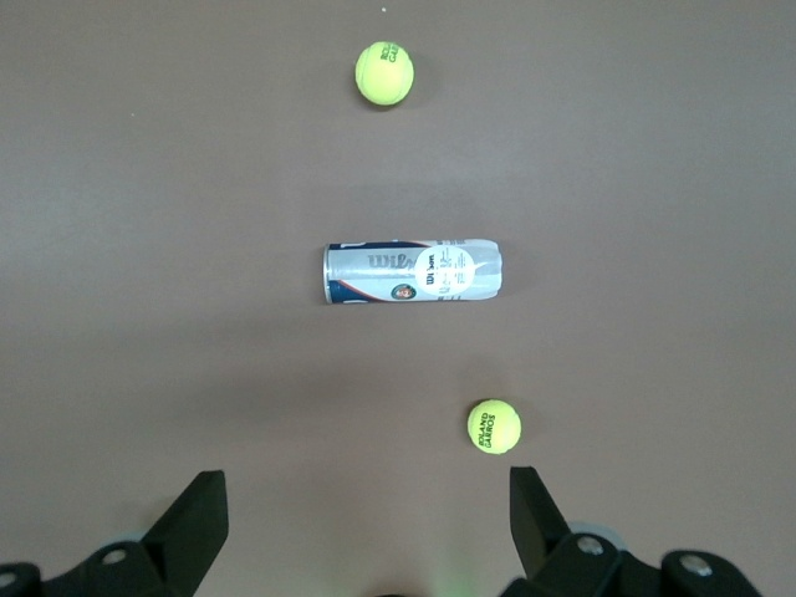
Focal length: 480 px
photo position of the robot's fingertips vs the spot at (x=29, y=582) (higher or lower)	higher
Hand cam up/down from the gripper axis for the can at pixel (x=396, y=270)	up
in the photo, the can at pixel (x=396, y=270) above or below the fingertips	above
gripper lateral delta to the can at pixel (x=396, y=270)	right by 0.9 centimetres
